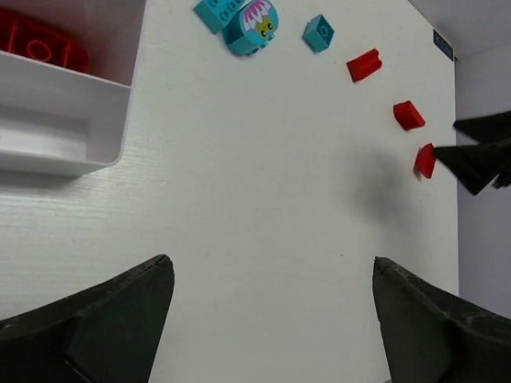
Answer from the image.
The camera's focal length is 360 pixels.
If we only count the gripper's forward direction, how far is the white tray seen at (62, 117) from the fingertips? 6.1in.
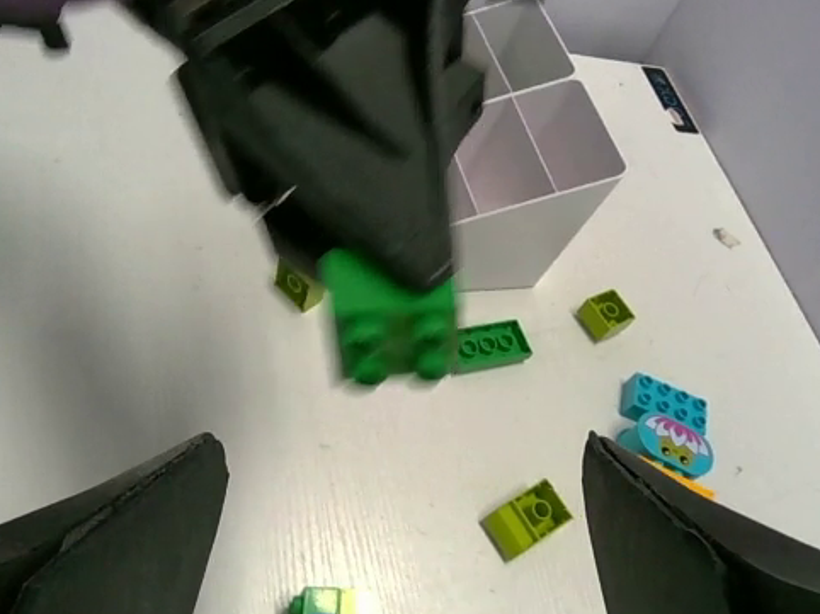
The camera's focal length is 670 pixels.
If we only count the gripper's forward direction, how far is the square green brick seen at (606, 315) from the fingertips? 11.8in.
